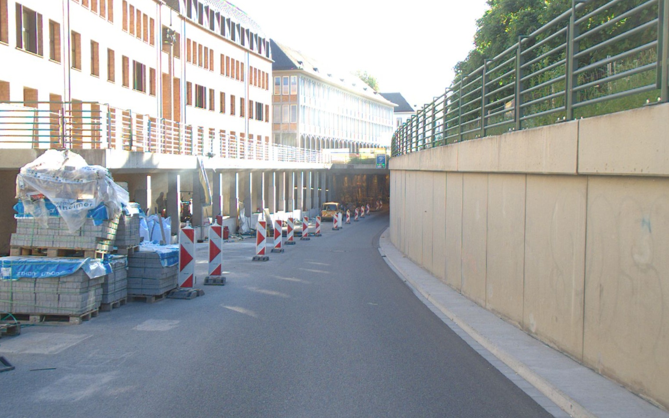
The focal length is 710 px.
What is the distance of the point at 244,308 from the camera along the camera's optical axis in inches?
441

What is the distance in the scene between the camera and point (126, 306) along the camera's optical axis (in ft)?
36.3

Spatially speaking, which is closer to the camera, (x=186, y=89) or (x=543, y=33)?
(x=543, y=33)

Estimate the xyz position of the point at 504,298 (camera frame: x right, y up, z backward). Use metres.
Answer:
(2.37, -1.20, -9.94)

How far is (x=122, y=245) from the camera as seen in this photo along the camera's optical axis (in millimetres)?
10941

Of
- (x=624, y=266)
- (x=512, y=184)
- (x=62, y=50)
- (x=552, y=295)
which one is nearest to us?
(x=624, y=266)

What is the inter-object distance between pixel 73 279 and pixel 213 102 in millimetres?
64144

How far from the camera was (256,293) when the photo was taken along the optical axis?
1333 cm

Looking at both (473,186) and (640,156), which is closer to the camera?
(640,156)

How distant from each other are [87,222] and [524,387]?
6398 mm

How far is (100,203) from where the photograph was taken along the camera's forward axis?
32.5 feet

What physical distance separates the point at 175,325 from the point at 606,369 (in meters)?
5.51

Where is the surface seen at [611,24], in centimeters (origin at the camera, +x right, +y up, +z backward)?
(252, 160, -649)

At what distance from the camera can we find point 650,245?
221 inches

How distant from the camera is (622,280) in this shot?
6111mm

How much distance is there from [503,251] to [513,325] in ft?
3.78

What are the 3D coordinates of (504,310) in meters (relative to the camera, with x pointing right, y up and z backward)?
(2.36, -1.35, -9.90)

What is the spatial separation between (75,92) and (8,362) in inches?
1464

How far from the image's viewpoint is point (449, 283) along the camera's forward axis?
1445cm

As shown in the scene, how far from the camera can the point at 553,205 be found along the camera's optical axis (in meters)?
7.86

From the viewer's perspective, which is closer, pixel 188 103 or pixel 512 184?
pixel 512 184

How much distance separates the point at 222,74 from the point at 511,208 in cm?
6725

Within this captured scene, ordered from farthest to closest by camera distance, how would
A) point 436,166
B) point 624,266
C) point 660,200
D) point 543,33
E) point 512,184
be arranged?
point 436,166 → point 512,184 → point 543,33 → point 624,266 → point 660,200
